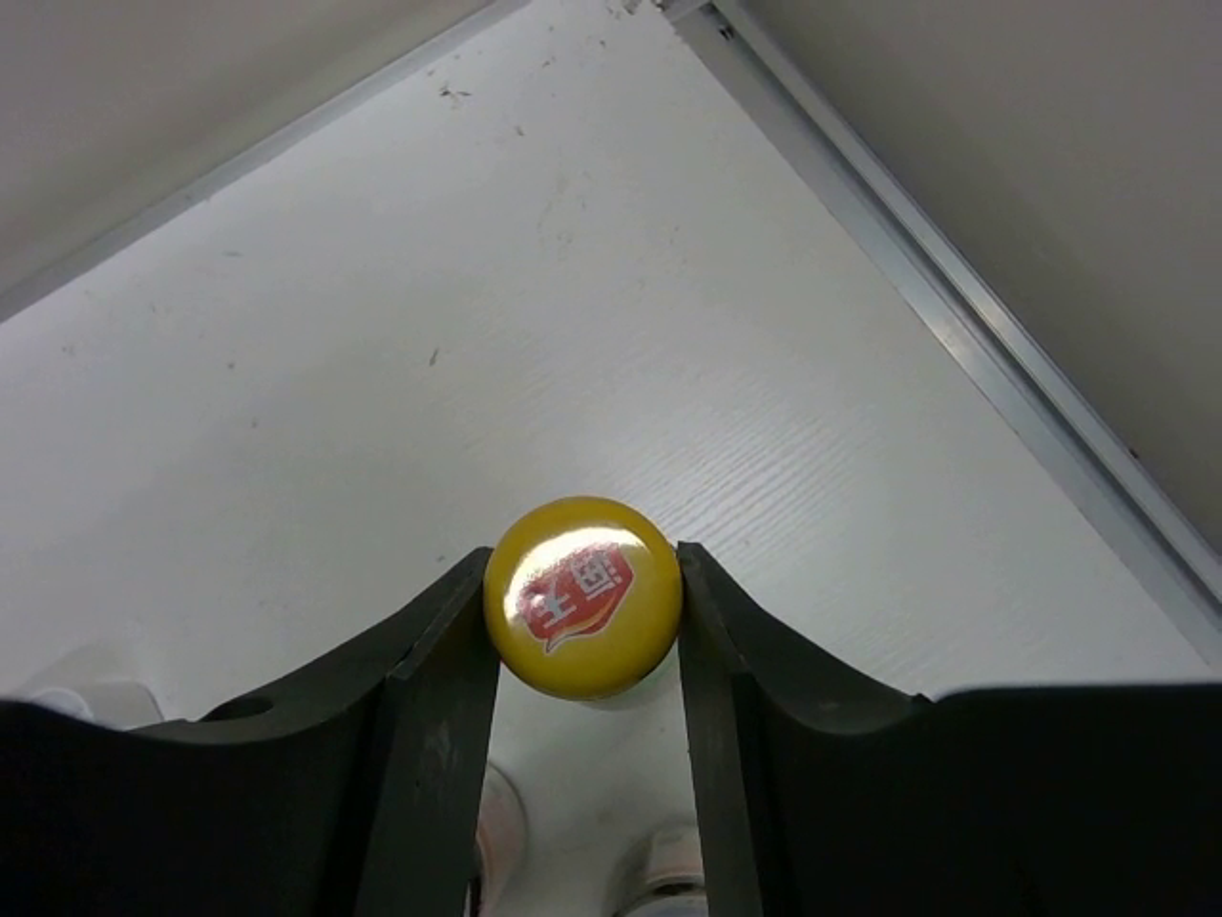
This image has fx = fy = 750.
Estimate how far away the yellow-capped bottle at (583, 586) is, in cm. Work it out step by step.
Real size: about 3.3 cm
Opposite edges: (583, 497), (583, 700)
Size in pixels = 700 - 497 = 203 px
Depth = focal length * real size / size in pixels = 750 * 3.3 / 203 = 12.2 cm
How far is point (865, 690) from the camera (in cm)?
7.7
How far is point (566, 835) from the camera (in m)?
0.288
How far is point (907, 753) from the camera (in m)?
0.038
